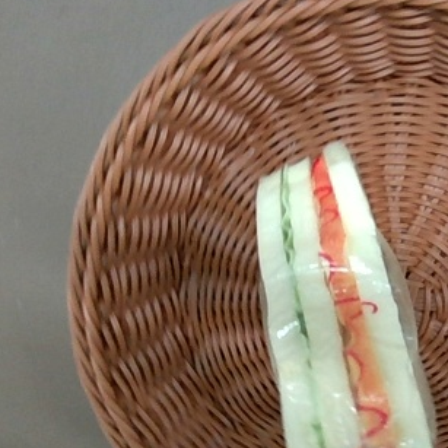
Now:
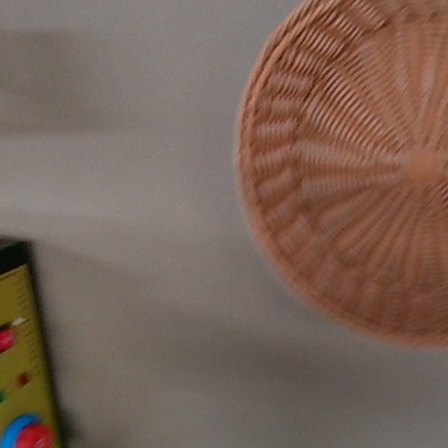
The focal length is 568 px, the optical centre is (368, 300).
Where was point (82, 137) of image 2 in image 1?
out of view
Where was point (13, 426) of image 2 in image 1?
out of view
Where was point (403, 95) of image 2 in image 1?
[389, 191]
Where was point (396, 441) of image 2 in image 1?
out of view
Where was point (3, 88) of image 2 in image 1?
out of view
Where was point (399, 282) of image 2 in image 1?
out of view
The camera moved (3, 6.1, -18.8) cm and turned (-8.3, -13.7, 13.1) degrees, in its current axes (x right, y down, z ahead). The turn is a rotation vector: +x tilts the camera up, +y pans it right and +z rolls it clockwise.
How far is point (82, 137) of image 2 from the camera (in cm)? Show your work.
In image 1: out of view, so can't triangulate
Estimated depth ≈ 52.4 cm
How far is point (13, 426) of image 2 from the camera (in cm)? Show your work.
In image 1: out of view, so can't triangulate
Estimated depth ≈ 57.6 cm
